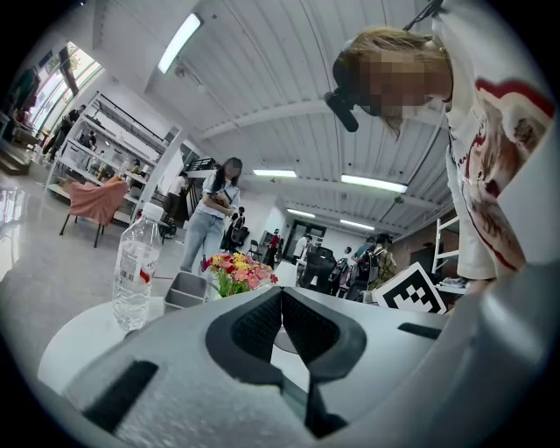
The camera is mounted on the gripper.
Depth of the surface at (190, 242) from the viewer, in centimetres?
about 113.5 centimetres
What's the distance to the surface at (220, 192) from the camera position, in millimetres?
about 1192 millimetres
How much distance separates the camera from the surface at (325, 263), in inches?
about 85.1 inches
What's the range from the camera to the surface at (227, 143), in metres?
about 3.143 metres
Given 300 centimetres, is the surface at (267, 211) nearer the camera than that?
no
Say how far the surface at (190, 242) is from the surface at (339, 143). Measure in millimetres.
about 2661 millimetres
